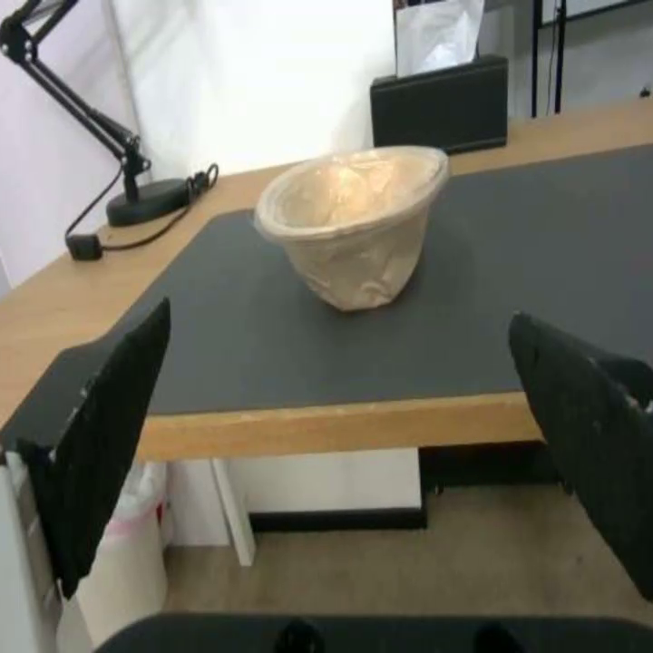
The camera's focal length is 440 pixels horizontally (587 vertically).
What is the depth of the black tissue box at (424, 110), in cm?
63.4
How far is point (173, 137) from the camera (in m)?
0.898
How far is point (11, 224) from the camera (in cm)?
99.0
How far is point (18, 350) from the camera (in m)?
0.421
